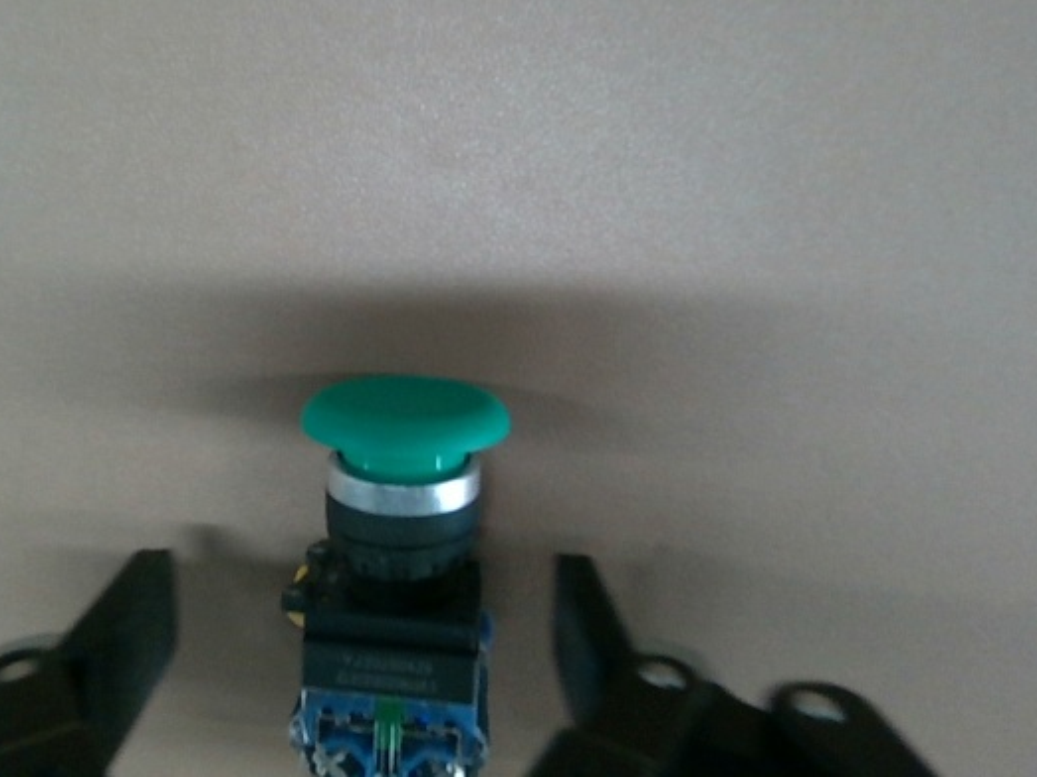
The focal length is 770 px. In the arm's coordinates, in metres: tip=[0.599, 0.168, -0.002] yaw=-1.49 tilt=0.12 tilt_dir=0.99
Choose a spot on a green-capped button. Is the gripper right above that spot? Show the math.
Green-capped button: pixel (401, 421)
Spot straight below the gripper: (370, 583)
Gap right in the image ≈ 0.010 m
Gap up in the image ≈ 0.040 m
Image right, in the arm's axes = (cos(yaw), sin(yaw)) = (cos(-1.49), sin(-1.49)) = (0.081, -0.997)
Image up, in the arm's axes = (-sin(yaw), cos(yaw)) = (0.997, 0.081)
Move = gap right × image right + gap up × image up = 0.010 × (0.081, -0.997) + 0.040 × (0.997, 0.081) = (0.041, -0.007) m
Goal = tip + move = (0.599, 0.168) + (0.041, -0.007) = (0.640, 0.161) m
Length of the move = √(0.041² + (-0.007)²) = 0.042 m
Lined up (within 0.02 m)? 0.042 ≥ 0.02, so no
